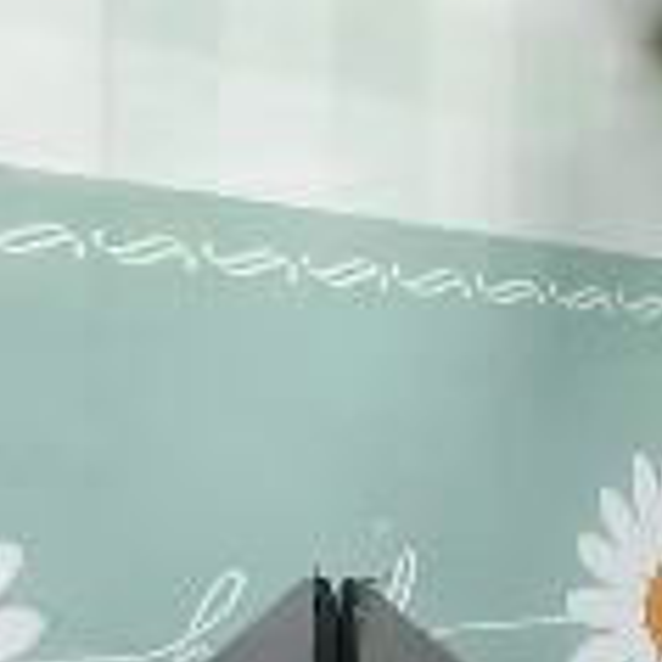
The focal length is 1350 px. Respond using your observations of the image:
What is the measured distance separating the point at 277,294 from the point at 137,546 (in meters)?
0.087

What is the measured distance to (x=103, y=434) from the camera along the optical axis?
36.6 cm

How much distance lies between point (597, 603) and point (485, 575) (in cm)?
5.4

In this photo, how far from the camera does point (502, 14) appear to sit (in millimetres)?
470

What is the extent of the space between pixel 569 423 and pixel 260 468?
0.128 metres

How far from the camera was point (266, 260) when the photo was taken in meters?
0.403

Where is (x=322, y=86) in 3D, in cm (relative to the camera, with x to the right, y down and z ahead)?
(-0.3, -7.5, 42.2)

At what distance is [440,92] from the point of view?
450 millimetres

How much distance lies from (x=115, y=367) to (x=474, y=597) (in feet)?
0.479

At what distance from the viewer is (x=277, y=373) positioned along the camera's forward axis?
1.316 feet

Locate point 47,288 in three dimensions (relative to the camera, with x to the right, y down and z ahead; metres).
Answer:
(-0.075, -0.011, 0.362)

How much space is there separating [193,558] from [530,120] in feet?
0.652

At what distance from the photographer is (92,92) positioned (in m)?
0.376

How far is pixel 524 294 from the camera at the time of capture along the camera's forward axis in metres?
0.463

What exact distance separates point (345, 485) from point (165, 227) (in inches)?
3.76

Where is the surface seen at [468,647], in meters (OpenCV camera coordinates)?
(0.045, 0.103, 0.433)

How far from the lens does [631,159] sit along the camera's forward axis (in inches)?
19.73

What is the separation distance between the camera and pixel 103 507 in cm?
36.4
